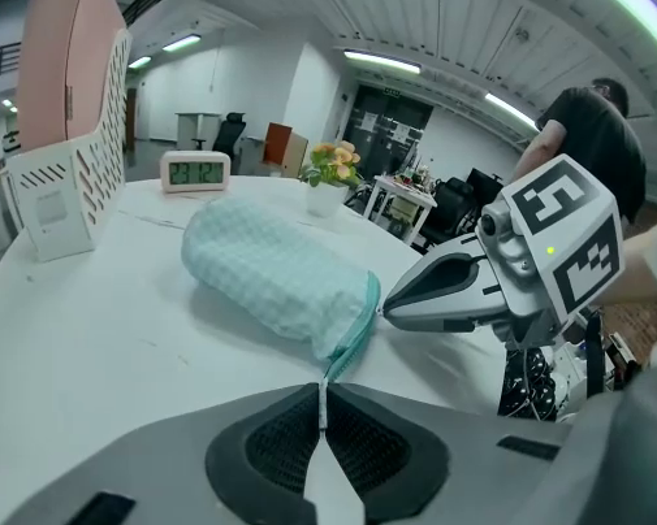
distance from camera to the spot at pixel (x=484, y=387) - 0.156 m.
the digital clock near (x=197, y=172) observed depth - 0.329 m.
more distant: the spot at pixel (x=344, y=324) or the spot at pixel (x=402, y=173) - The spot at pixel (x=402, y=173).
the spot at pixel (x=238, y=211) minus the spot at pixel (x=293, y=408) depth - 0.093 m.
